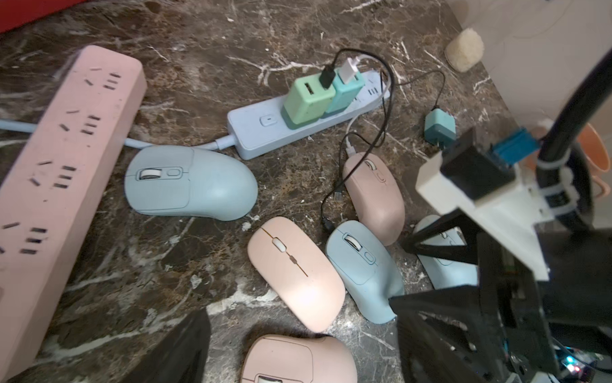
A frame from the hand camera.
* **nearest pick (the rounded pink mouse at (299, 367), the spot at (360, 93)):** The rounded pink mouse at (299, 367)
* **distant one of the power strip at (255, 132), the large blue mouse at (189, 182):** The power strip
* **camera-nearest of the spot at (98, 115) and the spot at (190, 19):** The spot at (98, 115)
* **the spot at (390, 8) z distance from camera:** 45.0 centimetres
